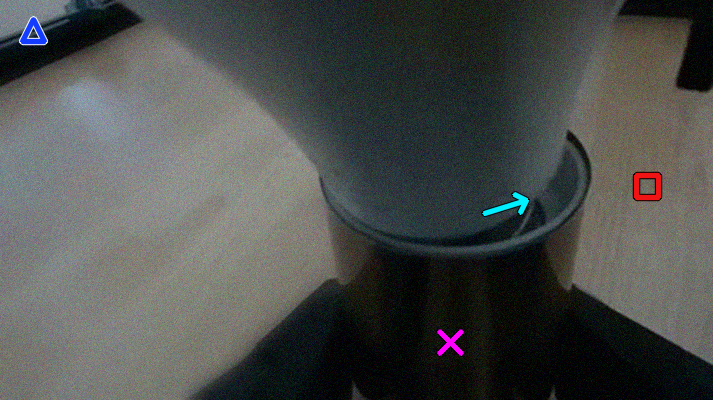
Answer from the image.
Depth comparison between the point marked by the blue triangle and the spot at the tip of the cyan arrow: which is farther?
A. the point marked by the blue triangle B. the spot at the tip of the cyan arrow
A
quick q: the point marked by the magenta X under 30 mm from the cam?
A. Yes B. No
B
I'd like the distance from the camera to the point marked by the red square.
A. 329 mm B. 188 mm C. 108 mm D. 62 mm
B
